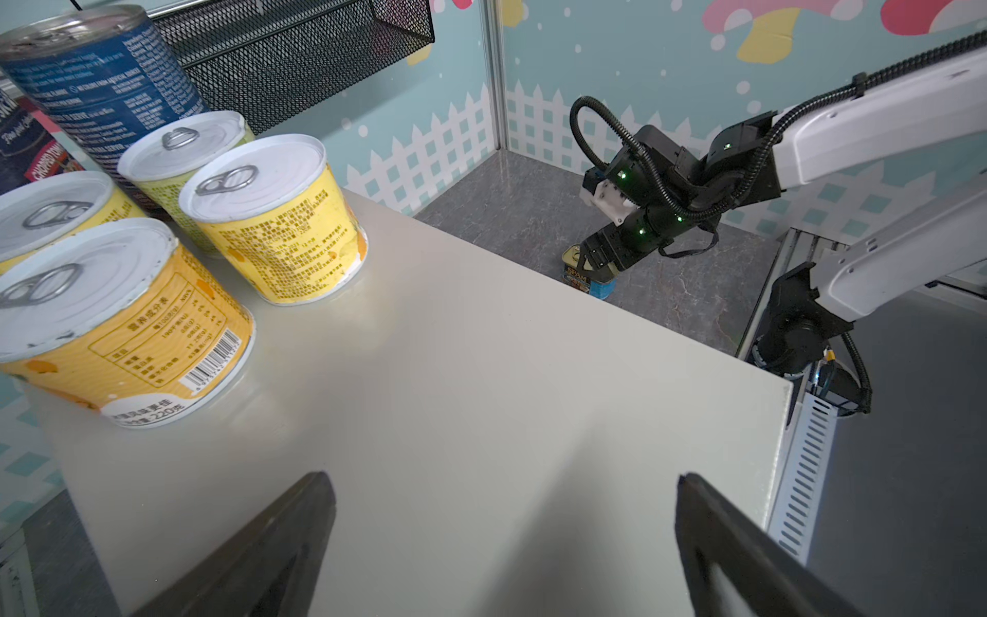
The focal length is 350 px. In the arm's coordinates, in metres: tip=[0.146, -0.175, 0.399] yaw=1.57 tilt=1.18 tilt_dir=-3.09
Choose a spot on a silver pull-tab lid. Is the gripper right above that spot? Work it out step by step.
Silver pull-tab lid: at (214, 185)
Going straight down, the gripper lands at: (510, 529)
Gap right in the image ≈ -0.150 m
Gap up in the image ≈ 0.141 m
Image right, in the arm's axes = (cos(yaw), sin(yaw)) = (cos(1.57), sin(1.57)) = (0.001, 1.000)
Image up, in the arm's axes = (-sin(yaw), cos(yaw)) = (-1.000, 0.001)
Move = gap right * image right + gap up * image up = -0.150 * (0.001, 1.000) + 0.141 * (-1.000, 0.001) = (-0.141, -0.150) m
New position = tip + move = (0.146, -0.175) + (-0.141, -0.150) = (0.005, -0.325) m
Distance to move = sqrt((-0.141)^2 + (-0.150)^2) = 0.206 m
Lined up (within 0.02 m)? 0.206 >= 0.02, so no
